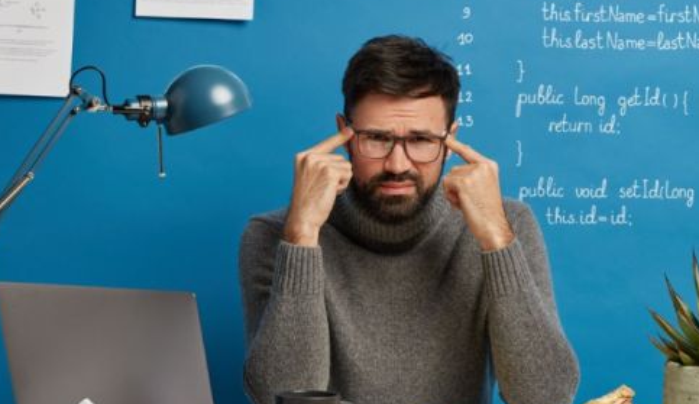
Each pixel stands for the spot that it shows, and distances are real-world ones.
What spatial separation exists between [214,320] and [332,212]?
0.55 metres

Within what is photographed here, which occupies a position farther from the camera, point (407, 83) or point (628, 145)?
point (628, 145)

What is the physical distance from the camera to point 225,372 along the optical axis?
9.56 ft

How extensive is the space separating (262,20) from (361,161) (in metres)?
0.62

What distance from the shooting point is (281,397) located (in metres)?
1.77

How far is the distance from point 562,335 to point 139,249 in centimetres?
106

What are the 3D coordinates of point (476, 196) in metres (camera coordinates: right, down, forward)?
(0.22, -0.01, 2.27)

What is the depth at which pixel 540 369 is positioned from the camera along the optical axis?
2196 mm

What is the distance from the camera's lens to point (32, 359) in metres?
1.82

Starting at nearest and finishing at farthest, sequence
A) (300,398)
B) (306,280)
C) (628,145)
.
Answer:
(300,398)
(306,280)
(628,145)

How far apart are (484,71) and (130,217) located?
32.9 inches

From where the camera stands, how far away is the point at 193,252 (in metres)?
2.90

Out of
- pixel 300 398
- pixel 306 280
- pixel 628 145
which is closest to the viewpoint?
pixel 300 398

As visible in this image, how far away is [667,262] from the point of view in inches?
113

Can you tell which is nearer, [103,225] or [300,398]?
[300,398]

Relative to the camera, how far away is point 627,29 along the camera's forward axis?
2871mm

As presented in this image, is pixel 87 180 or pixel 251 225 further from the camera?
pixel 87 180

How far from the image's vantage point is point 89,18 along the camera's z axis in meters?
2.89

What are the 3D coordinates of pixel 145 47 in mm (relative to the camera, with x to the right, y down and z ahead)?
(-444, -338, 2888)

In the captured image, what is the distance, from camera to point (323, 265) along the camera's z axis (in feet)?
7.62

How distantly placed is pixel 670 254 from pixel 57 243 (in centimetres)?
134

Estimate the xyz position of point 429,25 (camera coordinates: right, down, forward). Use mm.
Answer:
(175, -389, 2878)

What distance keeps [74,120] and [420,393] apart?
1.05 m
